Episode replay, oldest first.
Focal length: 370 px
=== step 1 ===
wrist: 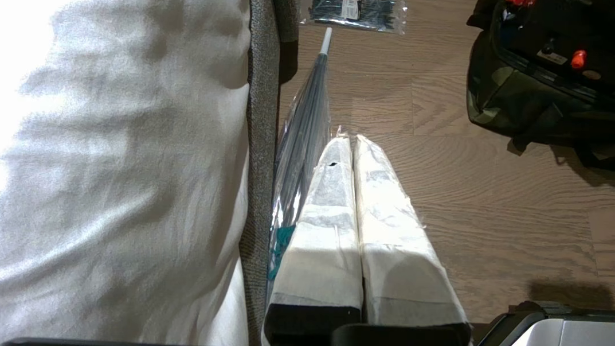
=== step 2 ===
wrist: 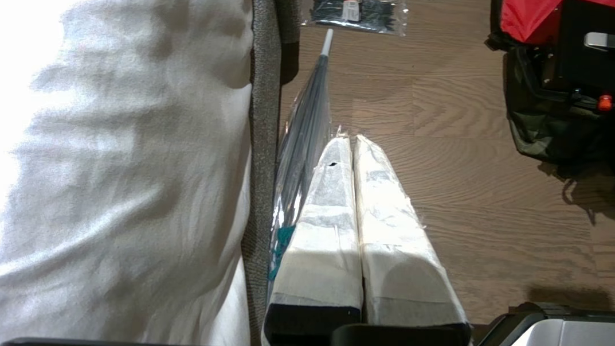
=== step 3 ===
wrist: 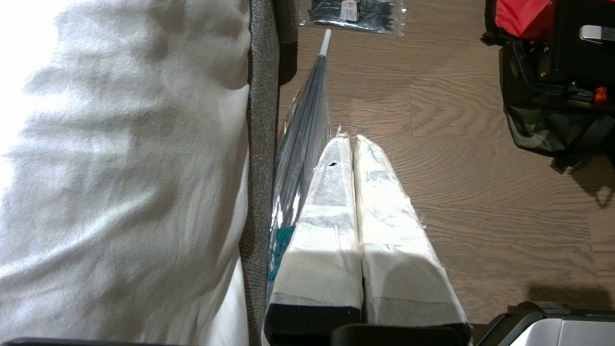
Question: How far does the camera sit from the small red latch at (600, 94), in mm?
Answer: 585 mm

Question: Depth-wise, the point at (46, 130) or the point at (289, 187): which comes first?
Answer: the point at (46, 130)

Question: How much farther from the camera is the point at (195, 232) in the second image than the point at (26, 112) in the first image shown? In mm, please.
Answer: 87 mm

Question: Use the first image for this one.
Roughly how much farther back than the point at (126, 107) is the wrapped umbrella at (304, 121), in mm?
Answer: 552 mm

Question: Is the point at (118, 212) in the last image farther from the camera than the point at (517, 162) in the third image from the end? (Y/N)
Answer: N

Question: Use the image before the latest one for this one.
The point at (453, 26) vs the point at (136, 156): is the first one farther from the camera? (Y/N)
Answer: Y

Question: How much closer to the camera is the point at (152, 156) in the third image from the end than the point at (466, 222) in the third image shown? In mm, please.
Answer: 495 mm

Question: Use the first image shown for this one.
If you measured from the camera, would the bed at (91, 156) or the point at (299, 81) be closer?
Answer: the bed at (91, 156)

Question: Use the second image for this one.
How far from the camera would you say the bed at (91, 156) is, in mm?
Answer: 149 mm

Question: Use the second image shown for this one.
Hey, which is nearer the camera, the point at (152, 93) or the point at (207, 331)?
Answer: the point at (152, 93)

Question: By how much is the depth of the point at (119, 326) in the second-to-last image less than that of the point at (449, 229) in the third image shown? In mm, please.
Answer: 513 mm

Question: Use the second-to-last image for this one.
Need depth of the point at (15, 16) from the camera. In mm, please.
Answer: 135 mm

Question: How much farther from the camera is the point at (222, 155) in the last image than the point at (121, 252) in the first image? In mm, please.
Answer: 92 mm

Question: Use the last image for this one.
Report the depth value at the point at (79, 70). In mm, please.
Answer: 148 mm

